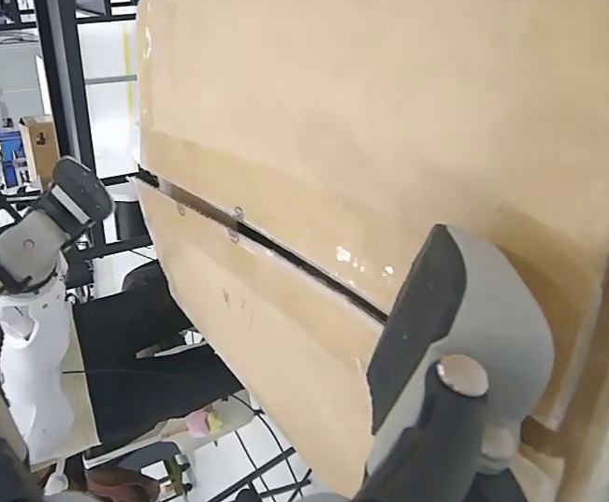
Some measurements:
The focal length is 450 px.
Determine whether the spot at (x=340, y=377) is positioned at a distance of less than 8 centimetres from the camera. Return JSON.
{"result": false}
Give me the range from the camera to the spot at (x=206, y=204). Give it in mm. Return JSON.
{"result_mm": 253}
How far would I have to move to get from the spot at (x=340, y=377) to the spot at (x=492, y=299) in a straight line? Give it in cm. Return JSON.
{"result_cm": 9.9}
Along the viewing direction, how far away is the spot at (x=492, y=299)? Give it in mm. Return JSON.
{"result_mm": 89}
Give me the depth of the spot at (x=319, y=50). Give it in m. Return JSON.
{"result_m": 0.141}
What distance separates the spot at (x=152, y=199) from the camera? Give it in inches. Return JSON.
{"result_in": 13.5}
